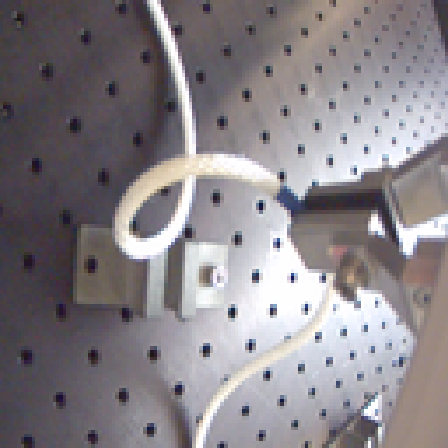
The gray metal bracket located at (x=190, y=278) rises three centimetres from the table.
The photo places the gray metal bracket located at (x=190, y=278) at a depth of eighteen centimetres.
